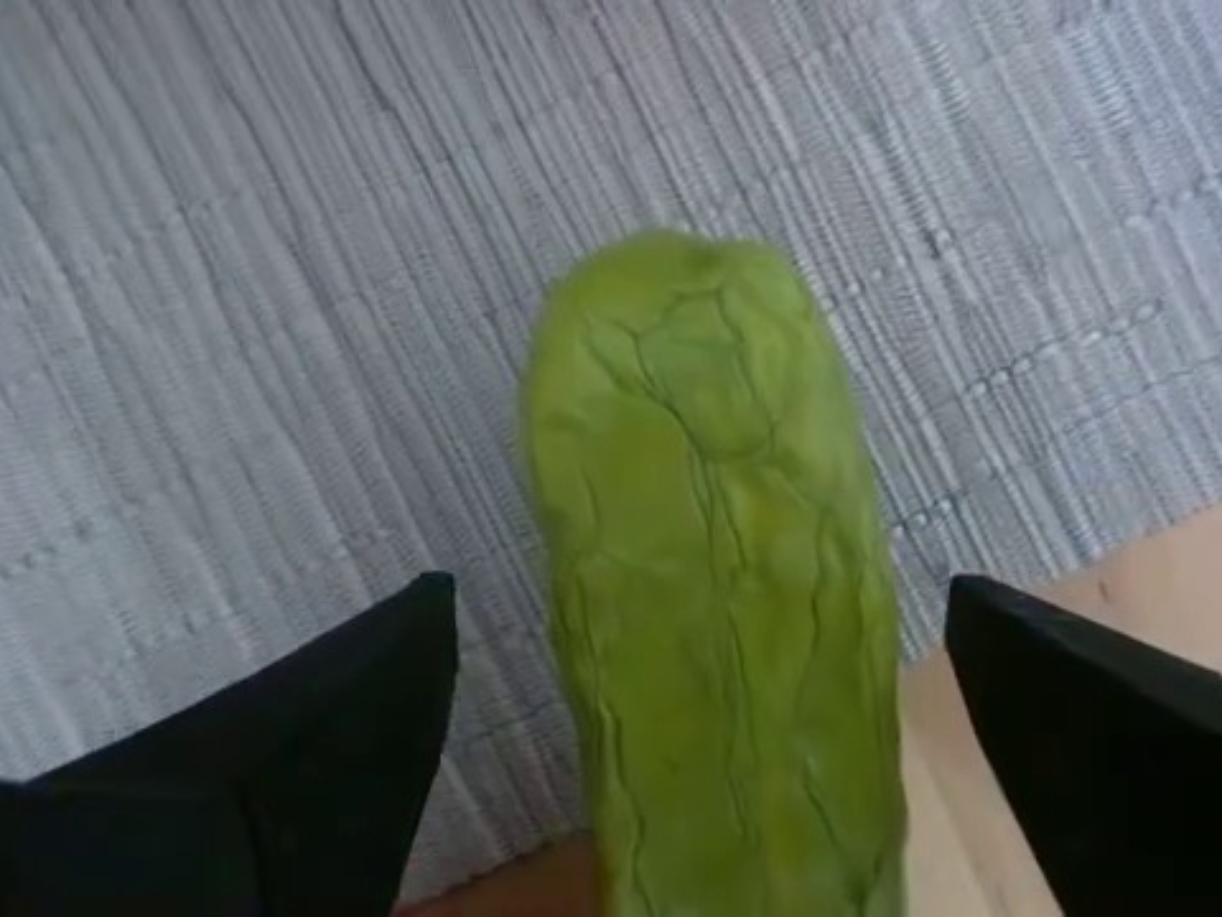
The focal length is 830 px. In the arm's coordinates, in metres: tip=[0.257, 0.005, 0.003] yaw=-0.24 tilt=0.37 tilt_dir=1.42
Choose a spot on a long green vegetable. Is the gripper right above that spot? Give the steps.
Long green vegetable: pixel (719, 561)
Going straight down, the gripper lands at: (718, 604)
Gap right in the picture ~ -0.001 m
Gap up in the picture ~ 0.007 m
Picture right, in the arm's axes = (cos(yaw), sin(yaw)) = (cos(-0.24), sin(-0.24)) = (0.971, -0.238)
Picture up, in the arm's axes = (-sin(yaw), cos(yaw)) = (0.238, 0.971)
Move = gap right * picture right + gap up * picture up = -0.001 * (0.971, -0.238) + 0.007 * (0.238, 0.971) = (0.001, 0.007) m
Target = tip + move = (0.257, 0.005) + (0.001, 0.007) = (0.258, 0.012) m
Distance to move = sqrt(0.001**2 + 0.007**2) = 0.007 m
Lined up (within 0.02 m)? 0.007 < 0.02, so yes
